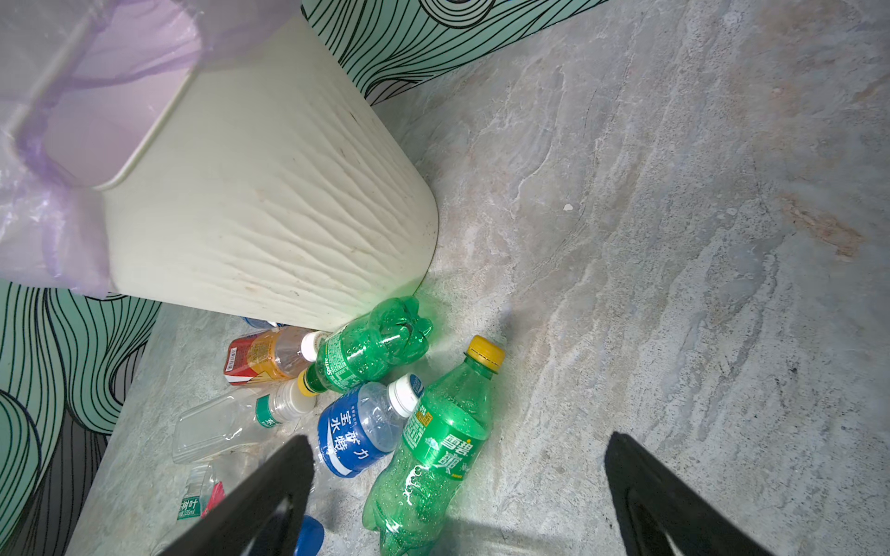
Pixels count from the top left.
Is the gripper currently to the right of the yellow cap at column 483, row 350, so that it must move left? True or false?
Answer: False
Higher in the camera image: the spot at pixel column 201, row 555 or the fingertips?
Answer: In the camera image, the fingertips appear higher than the spot at pixel column 201, row 555.
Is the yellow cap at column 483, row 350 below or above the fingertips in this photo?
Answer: The yellow cap at column 483, row 350 appears above the fingertips in the photo.
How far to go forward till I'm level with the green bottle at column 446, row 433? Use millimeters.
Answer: Looks like 92 mm.
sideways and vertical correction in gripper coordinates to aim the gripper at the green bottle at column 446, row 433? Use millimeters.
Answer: You'd move 6 mm left and 111 mm down.
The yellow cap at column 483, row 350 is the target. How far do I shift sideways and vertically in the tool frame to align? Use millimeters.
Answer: Move the gripper 24 mm right and 77 mm down.
